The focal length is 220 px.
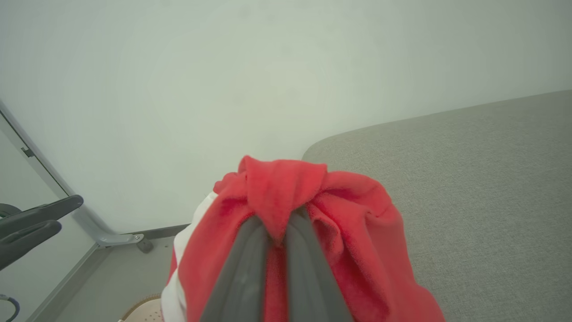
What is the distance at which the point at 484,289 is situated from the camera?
0.193 m

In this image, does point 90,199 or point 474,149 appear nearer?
point 474,149

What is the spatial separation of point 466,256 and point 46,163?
1133 millimetres

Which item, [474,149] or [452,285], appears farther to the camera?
[474,149]

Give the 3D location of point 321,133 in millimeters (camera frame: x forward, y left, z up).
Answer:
(624, -97, 129)

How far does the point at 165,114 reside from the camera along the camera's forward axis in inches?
24.17

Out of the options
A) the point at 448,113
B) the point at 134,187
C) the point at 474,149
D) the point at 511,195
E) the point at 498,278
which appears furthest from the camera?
the point at 134,187

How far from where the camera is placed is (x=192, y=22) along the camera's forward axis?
19.25 inches

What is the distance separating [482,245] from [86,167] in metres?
1.023

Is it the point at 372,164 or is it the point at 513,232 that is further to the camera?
the point at 372,164

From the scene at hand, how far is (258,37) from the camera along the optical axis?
0.502 m

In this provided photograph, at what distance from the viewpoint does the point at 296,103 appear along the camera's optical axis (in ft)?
1.907

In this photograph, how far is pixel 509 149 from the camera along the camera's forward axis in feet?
1.006

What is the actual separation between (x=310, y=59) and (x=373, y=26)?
5.96 inches

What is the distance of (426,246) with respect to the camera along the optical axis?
239mm

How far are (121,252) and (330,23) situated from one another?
1.080 metres

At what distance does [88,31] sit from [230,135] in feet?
1.375

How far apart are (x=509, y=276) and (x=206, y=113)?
65.8 centimetres

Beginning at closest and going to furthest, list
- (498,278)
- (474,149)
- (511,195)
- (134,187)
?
(498,278) → (511,195) → (474,149) → (134,187)

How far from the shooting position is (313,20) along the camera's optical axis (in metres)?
0.479

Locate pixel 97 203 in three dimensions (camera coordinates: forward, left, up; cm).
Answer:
(80.7, 72.1, -9.7)

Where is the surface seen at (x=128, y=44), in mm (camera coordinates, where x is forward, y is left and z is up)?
(518, 389, 327)

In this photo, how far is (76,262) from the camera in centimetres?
75.9
